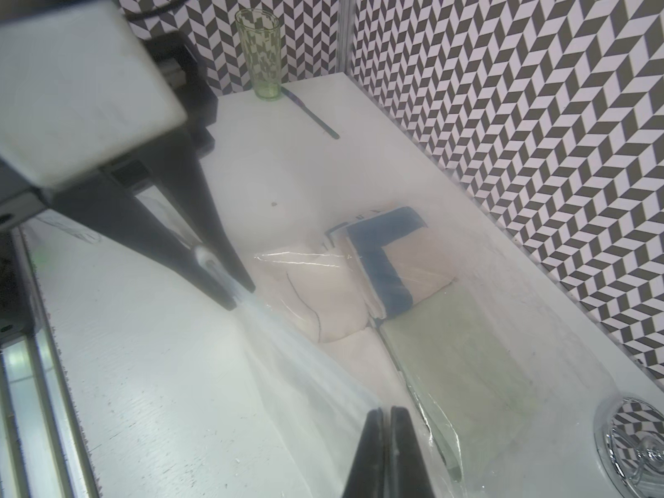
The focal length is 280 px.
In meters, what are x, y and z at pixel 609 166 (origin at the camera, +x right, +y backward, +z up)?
(0.414, -0.379, 0.116)

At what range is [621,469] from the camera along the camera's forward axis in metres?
0.344

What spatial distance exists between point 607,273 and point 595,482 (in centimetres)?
29.4

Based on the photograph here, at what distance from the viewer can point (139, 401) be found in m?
0.347

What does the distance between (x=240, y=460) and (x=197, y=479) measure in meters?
0.043

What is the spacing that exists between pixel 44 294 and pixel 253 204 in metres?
0.292

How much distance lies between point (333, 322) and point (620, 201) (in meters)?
0.465

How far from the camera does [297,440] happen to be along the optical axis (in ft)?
1.119

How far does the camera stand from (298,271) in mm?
451

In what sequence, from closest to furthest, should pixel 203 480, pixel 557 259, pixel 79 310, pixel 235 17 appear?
pixel 203 480, pixel 79 310, pixel 557 259, pixel 235 17

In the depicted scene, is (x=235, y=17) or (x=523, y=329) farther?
(x=235, y=17)

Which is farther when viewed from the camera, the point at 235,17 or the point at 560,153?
the point at 235,17

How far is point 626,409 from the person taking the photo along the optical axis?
0.393 meters

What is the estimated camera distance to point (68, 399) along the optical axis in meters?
0.343

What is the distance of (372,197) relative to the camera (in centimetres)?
57.0

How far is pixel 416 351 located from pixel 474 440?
0.426ft

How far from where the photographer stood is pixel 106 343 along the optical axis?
1.235 feet

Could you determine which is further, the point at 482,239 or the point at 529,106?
the point at 482,239

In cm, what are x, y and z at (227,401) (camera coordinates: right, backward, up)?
(-12.7, -35.6, -17.6)

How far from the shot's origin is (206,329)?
39.7 centimetres

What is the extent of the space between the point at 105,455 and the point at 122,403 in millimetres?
47

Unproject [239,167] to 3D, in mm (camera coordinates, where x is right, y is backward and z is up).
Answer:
(-176, -564, 147)

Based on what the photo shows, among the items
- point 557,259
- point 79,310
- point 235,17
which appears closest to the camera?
point 79,310
